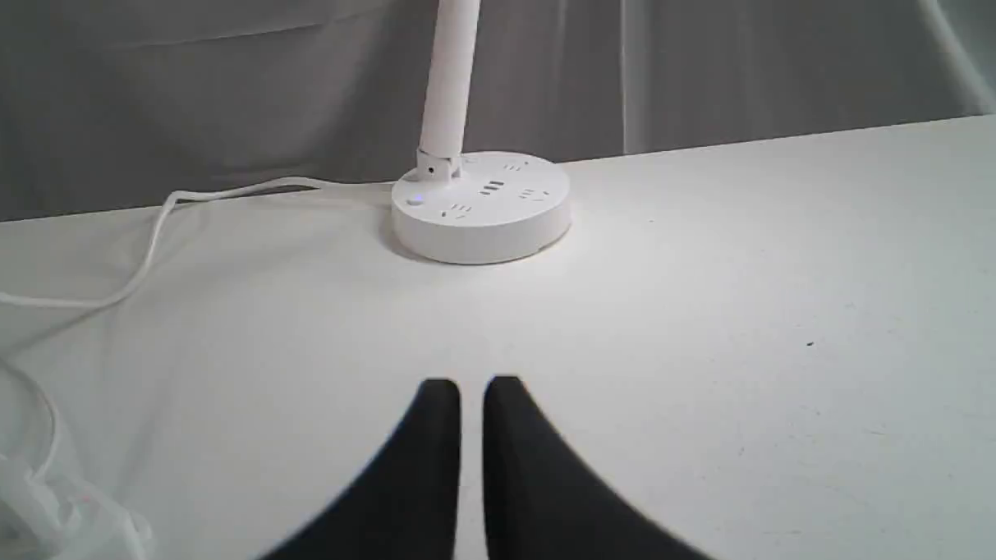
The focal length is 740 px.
Horizontal alignment with the white plug block at pixel (35,525) requires moving which way, left or right? Answer: left
Approach-axis distance from fingertips to the white plug block at pixel (35,525), please. Answer: approximately 144 mm
